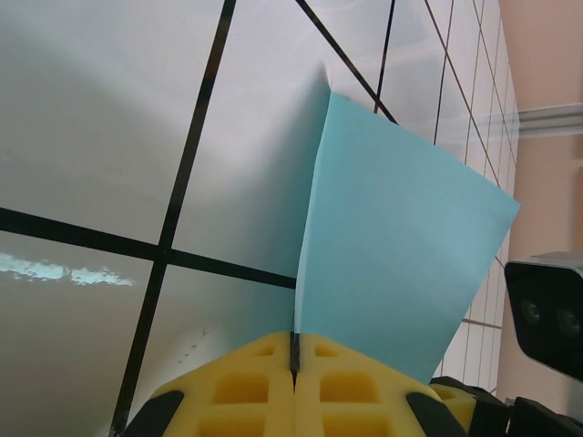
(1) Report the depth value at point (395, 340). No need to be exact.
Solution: Estimated at 0.17 m.
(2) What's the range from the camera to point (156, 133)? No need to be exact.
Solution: Estimated at 0.09 m.
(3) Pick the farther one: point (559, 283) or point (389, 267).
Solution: Point (389, 267), by depth.
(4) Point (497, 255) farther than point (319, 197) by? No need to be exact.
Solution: by 0.40 m
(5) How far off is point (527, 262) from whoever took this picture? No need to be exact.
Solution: Around 0.14 m.
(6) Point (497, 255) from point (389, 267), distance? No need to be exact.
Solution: Somewhere around 0.48 m.
